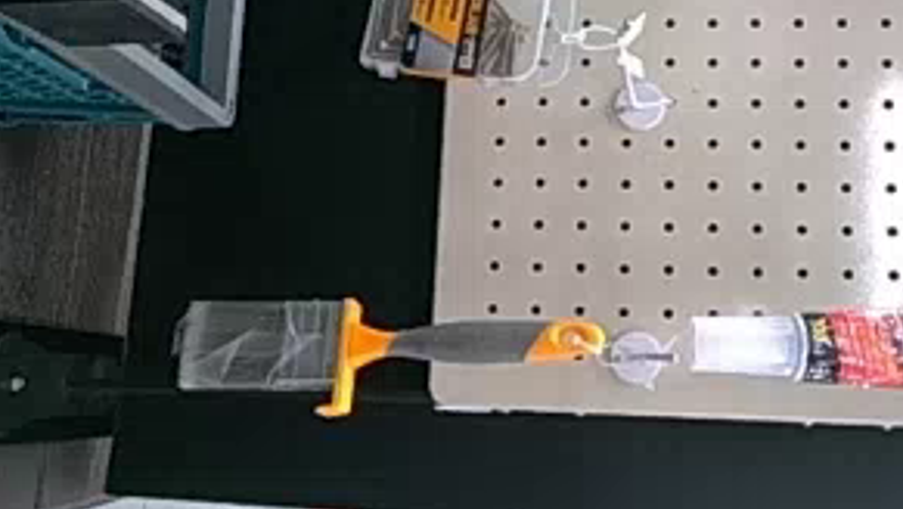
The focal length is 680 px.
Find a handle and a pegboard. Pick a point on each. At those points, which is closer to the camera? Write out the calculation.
Handle: pixel (498, 339), depth ≈ 35.7 cm
Pegboard: pixel (830, 184), depth ≈ 44.4 cm
Depths: 35.7 < 44.4
Closer to the camera: handle
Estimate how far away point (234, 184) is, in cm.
52.9
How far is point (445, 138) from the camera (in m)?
0.474
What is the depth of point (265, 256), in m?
0.516
